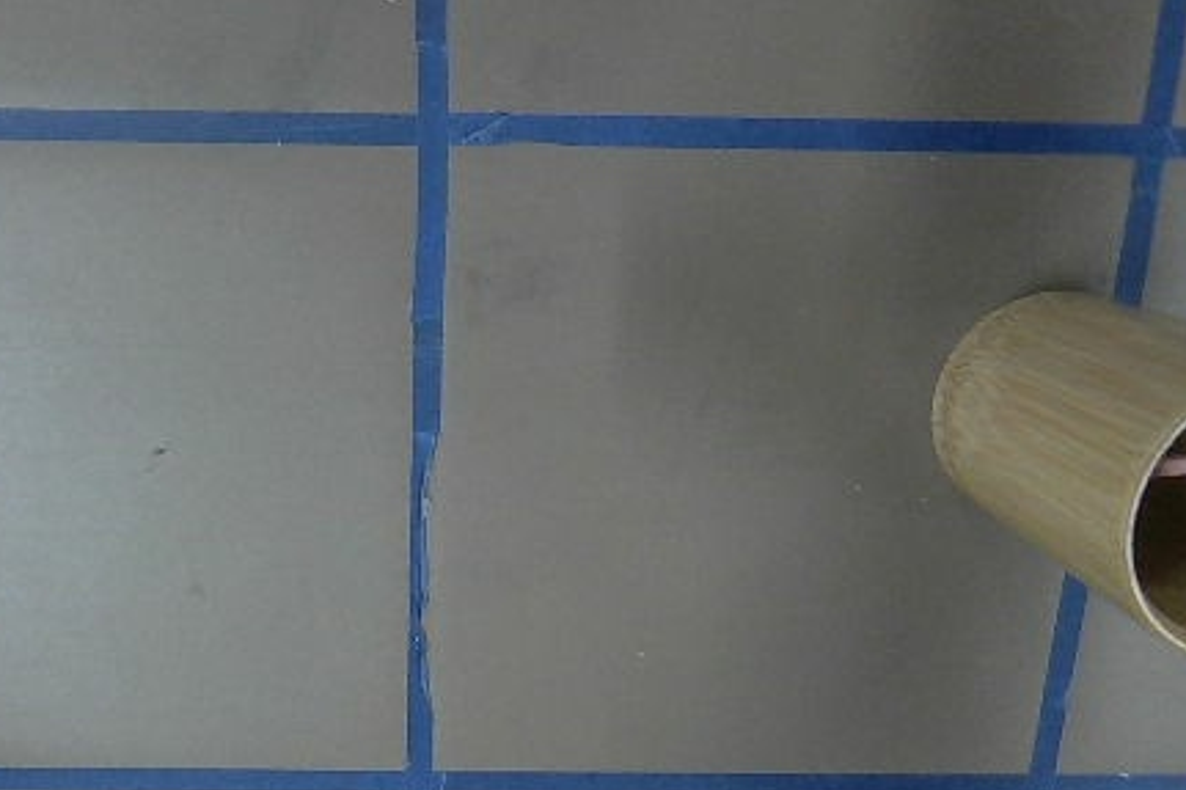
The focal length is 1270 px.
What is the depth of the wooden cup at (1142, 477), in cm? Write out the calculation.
Real span ≈ 8.1 cm
Edge pixels: (1109, 596), (1185, 323)
Span in pixels = √((1185 - 1109)² + (596 - 323)²) = 283 px
Distance from the camera = focal length × real span / span in pixels = 1270 × 8.1 / 283 = 36.3 cm
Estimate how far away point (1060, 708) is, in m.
0.476
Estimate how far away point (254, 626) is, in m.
0.463
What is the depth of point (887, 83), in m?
0.409
